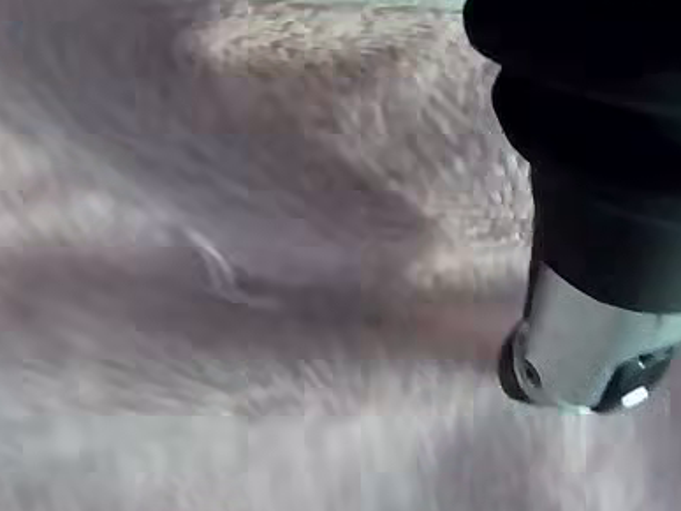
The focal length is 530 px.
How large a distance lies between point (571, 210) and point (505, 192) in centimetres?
4.8

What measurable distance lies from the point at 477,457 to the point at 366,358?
0.097ft

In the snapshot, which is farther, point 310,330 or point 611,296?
point 310,330

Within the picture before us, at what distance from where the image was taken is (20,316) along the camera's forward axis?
4.97 inches

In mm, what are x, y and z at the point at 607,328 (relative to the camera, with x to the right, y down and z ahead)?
(36, 10, 69)

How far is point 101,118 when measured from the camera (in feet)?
0.43

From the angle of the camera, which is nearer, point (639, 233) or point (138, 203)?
point (639, 233)

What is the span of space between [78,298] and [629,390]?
0.11 metres

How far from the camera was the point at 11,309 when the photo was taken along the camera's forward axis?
5.01 inches

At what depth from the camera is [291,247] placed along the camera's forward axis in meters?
0.12

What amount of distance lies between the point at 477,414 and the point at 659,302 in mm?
53

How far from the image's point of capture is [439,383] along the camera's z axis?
0.366ft

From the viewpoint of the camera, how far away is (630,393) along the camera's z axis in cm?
8.2

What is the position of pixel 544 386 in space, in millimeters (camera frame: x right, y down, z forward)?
(35, 22, 88)

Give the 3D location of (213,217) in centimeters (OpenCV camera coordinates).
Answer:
(-2.8, -0.9, 12.1)

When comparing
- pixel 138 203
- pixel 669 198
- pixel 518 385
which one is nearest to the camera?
pixel 669 198

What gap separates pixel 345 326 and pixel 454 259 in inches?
1.07

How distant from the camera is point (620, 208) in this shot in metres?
0.06

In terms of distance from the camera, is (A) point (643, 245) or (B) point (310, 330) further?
(B) point (310, 330)

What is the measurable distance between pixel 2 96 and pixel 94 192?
3.8 centimetres

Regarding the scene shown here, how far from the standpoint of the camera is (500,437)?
106mm

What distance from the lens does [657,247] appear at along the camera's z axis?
2.30 inches

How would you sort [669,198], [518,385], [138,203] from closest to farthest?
[669,198], [518,385], [138,203]
